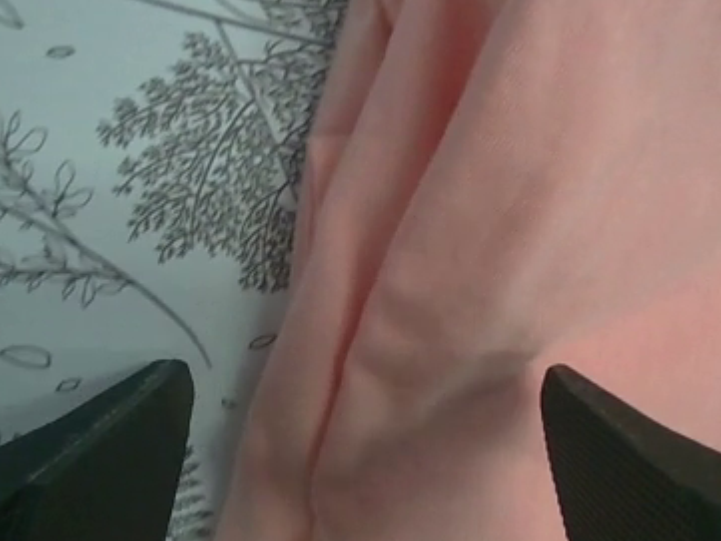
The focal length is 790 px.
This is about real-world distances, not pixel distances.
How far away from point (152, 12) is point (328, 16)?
3.1cm

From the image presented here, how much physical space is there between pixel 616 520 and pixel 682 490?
2.2cm

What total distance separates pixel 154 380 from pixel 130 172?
3.6 centimetres

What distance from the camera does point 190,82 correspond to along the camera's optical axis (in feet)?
0.447

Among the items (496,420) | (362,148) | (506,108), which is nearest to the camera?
(506,108)

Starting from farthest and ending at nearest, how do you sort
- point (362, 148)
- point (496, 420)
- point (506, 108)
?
point (496, 420), point (362, 148), point (506, 108)

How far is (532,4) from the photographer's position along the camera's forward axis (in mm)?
101

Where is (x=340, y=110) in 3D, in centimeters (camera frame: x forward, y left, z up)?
(13.9, 0.3, 2.8)

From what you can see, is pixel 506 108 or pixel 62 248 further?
pixel 62 248

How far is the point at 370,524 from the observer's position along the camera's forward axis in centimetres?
14.6

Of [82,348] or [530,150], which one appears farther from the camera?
[82,348]

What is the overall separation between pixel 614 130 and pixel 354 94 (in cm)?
4.5

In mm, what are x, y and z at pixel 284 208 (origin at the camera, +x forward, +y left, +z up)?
(150, 14, 12)

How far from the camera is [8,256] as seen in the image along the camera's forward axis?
133mm

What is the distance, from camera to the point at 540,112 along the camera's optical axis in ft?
0.358

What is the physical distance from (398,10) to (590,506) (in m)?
0.083

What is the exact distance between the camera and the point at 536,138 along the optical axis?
0.111 metres

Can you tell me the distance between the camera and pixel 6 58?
0.125m

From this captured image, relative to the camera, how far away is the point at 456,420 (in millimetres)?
147

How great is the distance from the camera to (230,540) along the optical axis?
154 mm

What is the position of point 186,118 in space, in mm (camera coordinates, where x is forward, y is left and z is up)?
(138, 30, 27)

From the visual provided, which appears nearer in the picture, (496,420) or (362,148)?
(362,148)

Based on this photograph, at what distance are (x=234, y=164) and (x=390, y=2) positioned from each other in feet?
0.132
